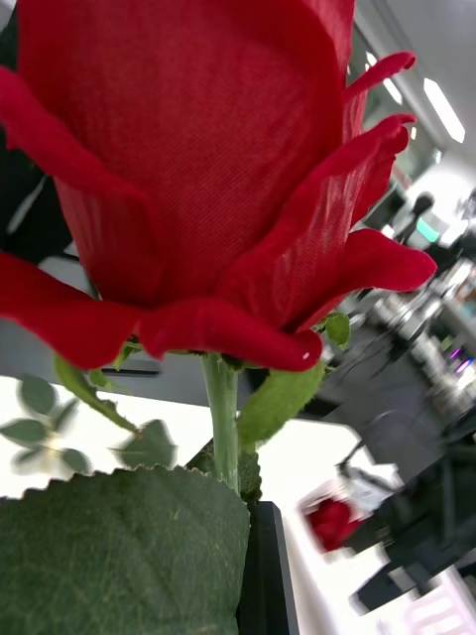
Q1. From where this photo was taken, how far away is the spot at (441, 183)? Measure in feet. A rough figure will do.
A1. 19

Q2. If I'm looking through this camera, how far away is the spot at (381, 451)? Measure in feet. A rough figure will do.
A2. 10

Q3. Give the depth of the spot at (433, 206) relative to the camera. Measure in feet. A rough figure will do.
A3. 7

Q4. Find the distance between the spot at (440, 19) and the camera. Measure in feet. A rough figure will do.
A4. 13

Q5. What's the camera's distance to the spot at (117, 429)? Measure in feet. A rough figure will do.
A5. 2

